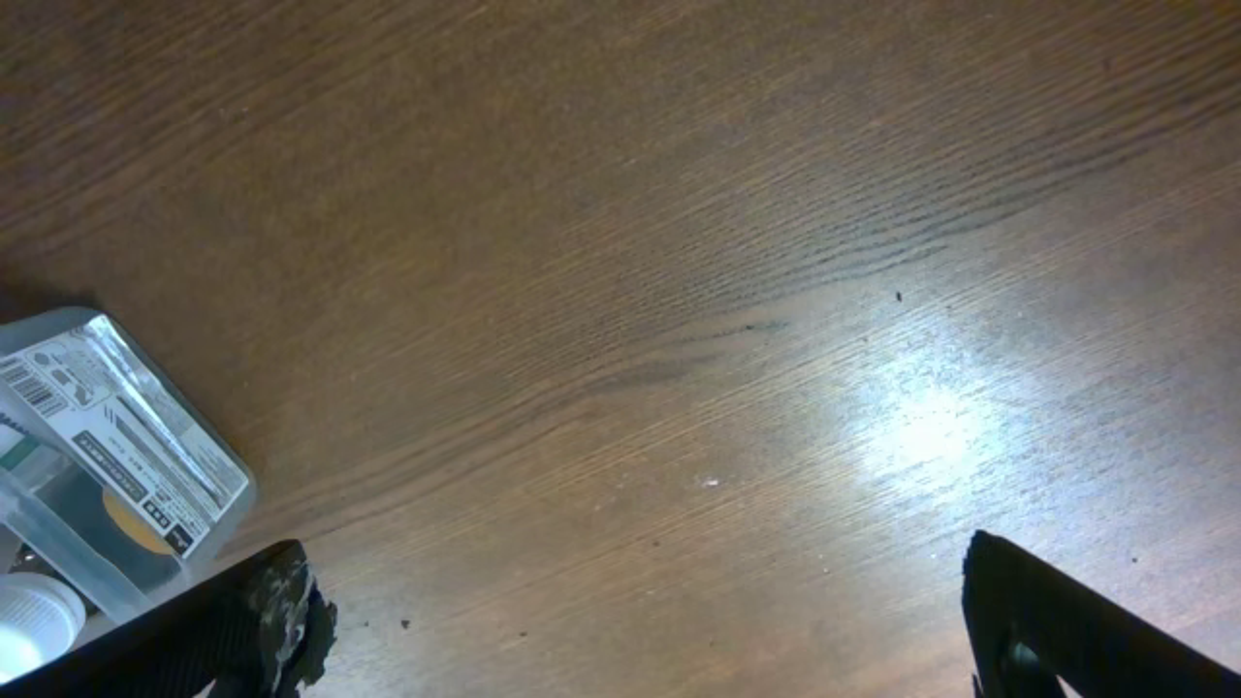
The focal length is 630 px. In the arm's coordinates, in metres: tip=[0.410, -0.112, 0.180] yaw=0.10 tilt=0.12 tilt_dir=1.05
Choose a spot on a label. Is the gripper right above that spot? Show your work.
Label: pixel (88, 386)
Where the gripper would land: (587, 285)
Gap right in the image ≈ -0.186 m
Gap up in the image ≈ -0.025 m
Image right, in the arm's axes = (cos(yaw), sin(yaw)) = (cos(0.10), sin(0.10)) = (0.995, 0.100)
Image up, in the arm's axes = (-sin(yaw), cos(yaw)) = (-0.100, 0.995)
Move = gap right · image right + gap up · image up = -0.186 · (0.995, 0.100) + (-0.025) · (-0.100, 0.995) = (-0.183, -0.043) m
Goal = tip + move = (0.410, -0.112) + (-0.183, -0.043) = (0.227, -0.155) m
Distance to move = √((-0.183)² + (-0.043)²) = 0.188 m
Lined up (within 0.02 m)? 0.188 ≥ 0.02, so no
